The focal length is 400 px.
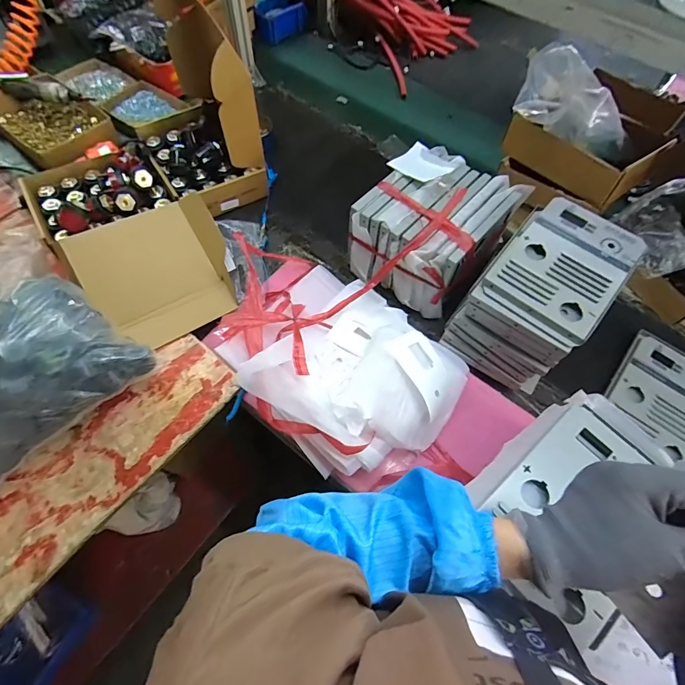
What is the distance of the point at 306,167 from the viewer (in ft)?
3.14

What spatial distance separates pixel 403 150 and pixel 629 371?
0.57 metres

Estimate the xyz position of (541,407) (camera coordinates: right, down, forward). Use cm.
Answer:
(34.5, 11.3, 68.8)

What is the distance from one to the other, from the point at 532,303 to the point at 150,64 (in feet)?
3.49

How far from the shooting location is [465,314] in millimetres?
627

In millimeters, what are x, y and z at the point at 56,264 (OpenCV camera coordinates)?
(-543, -148, 753)

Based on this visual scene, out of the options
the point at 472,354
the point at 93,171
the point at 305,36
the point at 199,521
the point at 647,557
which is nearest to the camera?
the point at 647,557

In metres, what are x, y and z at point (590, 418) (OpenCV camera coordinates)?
(0.305, 0.093, 0.488)

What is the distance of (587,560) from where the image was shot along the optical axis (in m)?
0.26

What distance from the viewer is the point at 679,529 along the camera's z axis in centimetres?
25.5

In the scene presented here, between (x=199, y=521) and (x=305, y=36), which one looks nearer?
(x=199, y=521)

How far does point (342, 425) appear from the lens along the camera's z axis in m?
0.58

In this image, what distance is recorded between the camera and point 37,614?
0.87 metres

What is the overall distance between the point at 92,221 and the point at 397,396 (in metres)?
0.67

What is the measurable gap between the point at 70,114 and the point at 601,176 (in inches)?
46.89

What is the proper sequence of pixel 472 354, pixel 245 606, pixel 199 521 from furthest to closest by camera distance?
1. pixel 199 521
2. pixel 472 354
3. pixel 245 606

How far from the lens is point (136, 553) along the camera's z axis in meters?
1.00

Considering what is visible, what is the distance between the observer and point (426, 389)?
60.6cm

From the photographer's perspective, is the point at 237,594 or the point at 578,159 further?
the point at 578,159

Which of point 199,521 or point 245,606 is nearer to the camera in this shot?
point 245,606

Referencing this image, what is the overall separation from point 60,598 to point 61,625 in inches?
2.27

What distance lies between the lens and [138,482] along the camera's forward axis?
0.60 metres

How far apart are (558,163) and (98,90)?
1.15 meters
